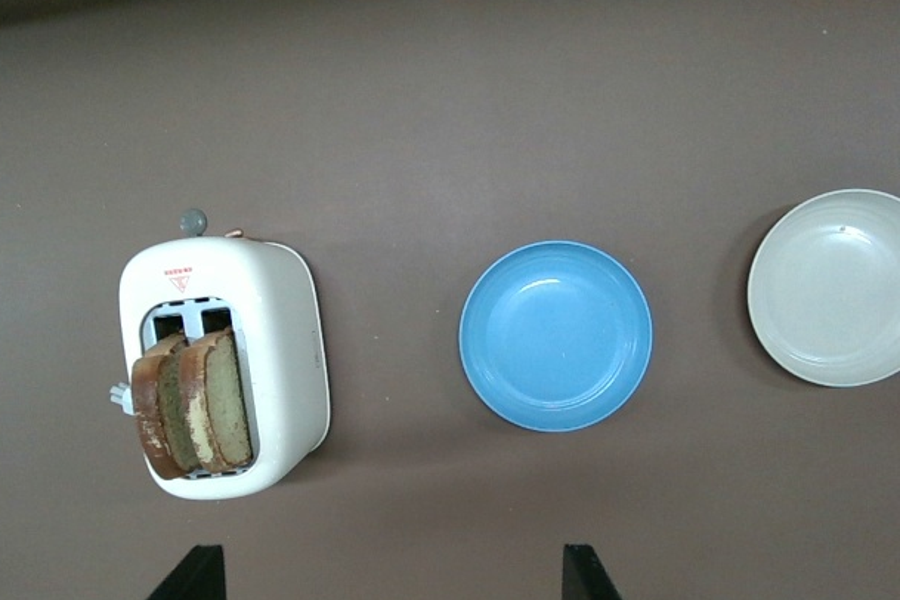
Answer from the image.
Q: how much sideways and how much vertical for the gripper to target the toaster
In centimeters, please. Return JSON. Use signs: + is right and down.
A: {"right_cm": -18.0, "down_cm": -8.0}
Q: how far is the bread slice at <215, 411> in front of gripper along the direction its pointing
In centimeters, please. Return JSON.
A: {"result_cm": 26.0}
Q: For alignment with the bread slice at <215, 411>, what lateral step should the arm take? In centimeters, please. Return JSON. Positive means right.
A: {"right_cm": -15.1}
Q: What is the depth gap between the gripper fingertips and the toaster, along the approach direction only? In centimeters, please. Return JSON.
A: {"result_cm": 30.9}
